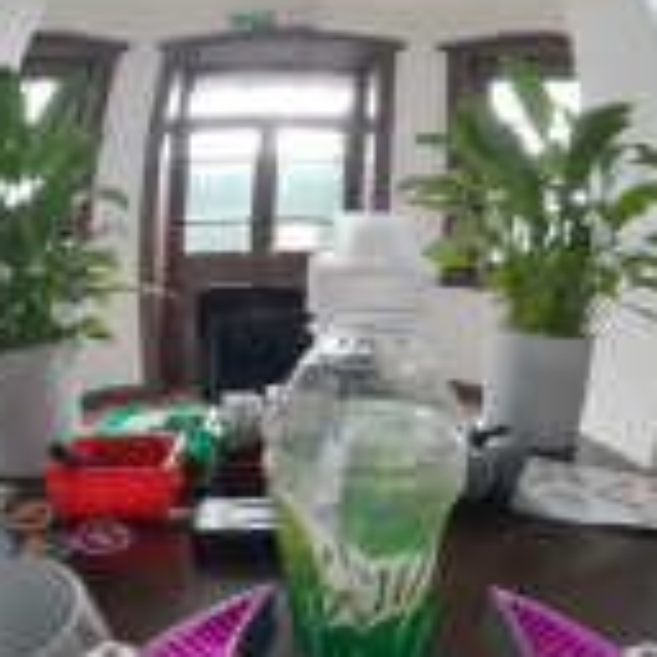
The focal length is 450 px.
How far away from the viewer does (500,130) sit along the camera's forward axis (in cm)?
48.1

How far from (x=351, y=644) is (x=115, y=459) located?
0.391 meters

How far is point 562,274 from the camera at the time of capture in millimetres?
513

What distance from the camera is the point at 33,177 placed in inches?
16.86

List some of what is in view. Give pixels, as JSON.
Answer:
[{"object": "white cup", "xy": [17, 618]}, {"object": "clear plastic bottle", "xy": [366, 490]}]

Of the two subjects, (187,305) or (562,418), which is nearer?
(562,418)

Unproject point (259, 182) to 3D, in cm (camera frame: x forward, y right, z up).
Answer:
(352.6, -58.0, 121.7)

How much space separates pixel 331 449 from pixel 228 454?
365 millimetres

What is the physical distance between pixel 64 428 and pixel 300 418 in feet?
1.571

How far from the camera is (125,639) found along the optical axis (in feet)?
0.701

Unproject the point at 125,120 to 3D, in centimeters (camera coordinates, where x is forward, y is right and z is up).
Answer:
(305.1, -165.2, 175.9)

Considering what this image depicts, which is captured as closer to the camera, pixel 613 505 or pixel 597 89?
pixel 613 505

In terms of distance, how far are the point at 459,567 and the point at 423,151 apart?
342.3 centimetres

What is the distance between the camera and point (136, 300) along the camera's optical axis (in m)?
3.264

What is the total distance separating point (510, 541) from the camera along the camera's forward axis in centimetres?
32.9

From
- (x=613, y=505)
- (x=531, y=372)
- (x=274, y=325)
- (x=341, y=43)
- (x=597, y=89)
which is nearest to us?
(x=613, y=505)

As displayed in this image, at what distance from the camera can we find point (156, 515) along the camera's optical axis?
368 mm

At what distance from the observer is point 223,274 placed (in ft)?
11.907
